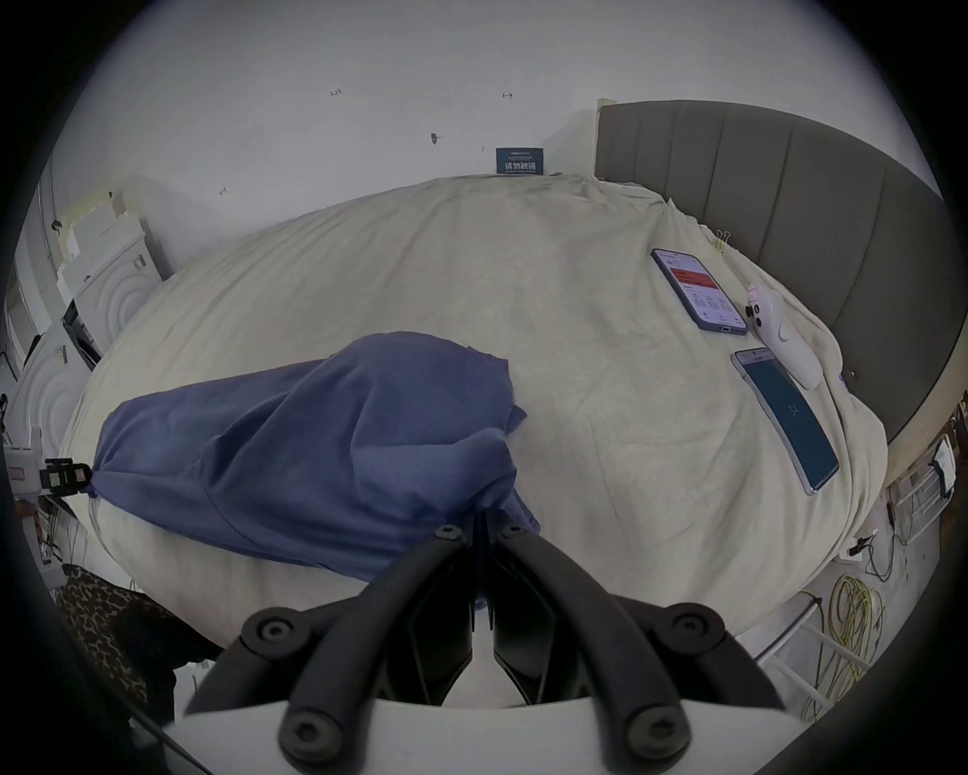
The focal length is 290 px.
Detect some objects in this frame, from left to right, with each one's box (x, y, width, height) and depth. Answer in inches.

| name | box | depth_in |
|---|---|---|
| dark blue sign | [496, 148, 47, 27] | 33.2 |
| smartphone | [651, 249, 97, 86] | 9.7 |

